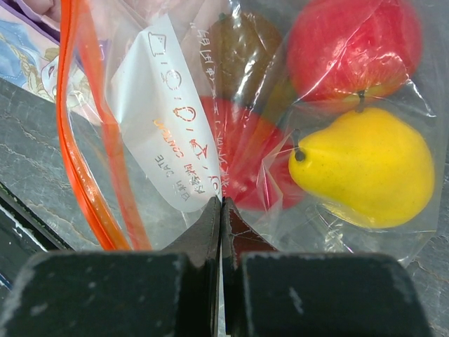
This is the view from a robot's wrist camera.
> If this photo were printed on thin paper and held up to a light, would the yellow pear look to the right or left of the red apple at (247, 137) when seen from the back?
left
> Seen by the camera, which item is not farther left, the red apple or the yellow pear?
the yellow pear
